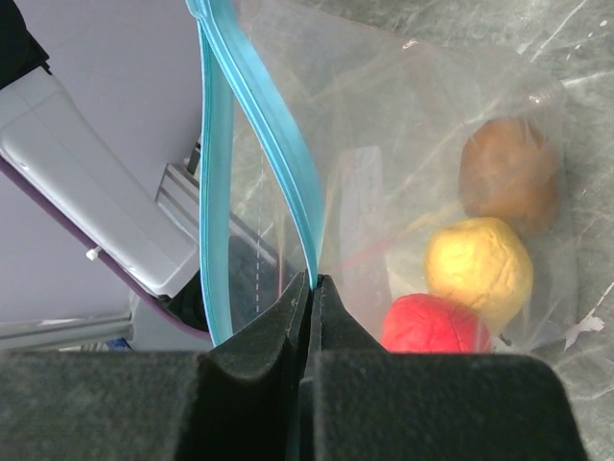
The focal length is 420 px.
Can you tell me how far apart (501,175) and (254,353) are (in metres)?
0.26

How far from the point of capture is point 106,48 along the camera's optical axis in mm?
524

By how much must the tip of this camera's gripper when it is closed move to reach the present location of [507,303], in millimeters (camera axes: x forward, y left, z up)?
(104, -123, -28)

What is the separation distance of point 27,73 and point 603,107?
0.39 m

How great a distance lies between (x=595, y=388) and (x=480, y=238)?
15.0 cm

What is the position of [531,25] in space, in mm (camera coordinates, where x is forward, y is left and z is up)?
(321, -181, 165)

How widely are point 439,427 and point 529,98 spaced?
14.08 inches

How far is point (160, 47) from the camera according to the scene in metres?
0.56

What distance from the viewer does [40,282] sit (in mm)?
636

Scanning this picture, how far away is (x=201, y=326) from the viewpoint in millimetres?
390

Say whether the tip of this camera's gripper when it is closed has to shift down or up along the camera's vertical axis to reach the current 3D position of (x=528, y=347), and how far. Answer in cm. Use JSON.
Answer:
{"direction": "down", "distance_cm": 7.2}

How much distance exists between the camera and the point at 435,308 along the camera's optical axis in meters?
0.25

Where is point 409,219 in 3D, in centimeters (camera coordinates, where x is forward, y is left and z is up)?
(37.6, -9.4, 1.0)

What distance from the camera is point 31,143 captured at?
0.913 feet

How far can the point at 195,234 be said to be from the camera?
1.993ft

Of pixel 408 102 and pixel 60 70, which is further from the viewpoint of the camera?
pixel 60 70

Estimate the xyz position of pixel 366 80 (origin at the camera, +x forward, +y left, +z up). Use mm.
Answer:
(384, -55, 140)

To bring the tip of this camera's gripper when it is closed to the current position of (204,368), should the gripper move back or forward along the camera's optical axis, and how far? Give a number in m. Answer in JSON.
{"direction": "back", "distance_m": 0.114}

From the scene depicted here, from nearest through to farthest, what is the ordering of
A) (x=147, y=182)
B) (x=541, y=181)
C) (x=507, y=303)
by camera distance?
(x=507, y=303)
(x=541, y=181)
(x=147, y=182)

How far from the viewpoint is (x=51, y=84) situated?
0.914 feet

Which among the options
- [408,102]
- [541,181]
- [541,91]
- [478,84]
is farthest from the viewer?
[408,102]

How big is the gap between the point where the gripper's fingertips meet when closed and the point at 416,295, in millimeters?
135

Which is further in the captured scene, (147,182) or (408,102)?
(147,182)

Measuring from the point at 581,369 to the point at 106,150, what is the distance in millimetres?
387

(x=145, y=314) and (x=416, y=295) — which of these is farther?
(x=145, y=314)

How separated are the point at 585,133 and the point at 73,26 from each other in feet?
1.78

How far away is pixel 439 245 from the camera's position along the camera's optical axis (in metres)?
0.27
